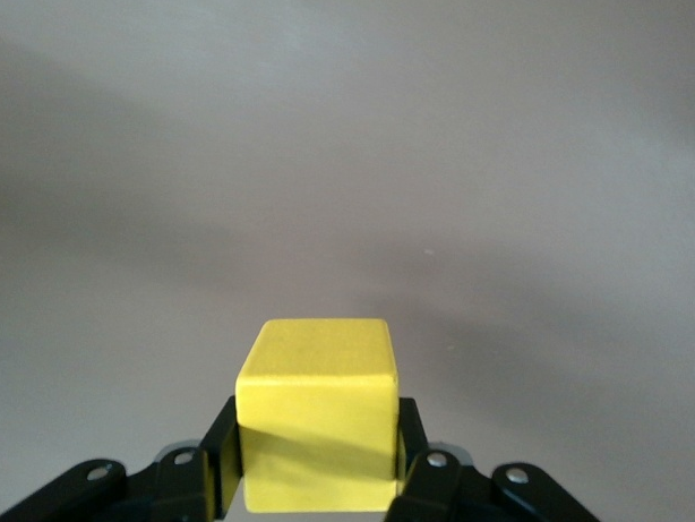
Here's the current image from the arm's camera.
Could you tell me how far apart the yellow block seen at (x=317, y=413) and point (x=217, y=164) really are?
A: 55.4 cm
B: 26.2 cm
B
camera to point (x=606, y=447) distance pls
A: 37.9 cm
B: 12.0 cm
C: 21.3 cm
A
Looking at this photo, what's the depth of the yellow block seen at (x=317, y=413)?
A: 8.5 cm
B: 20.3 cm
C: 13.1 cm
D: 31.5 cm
C
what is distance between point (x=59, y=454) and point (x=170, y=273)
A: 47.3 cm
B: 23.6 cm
B
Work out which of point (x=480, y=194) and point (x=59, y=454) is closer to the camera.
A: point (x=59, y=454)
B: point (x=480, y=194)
B
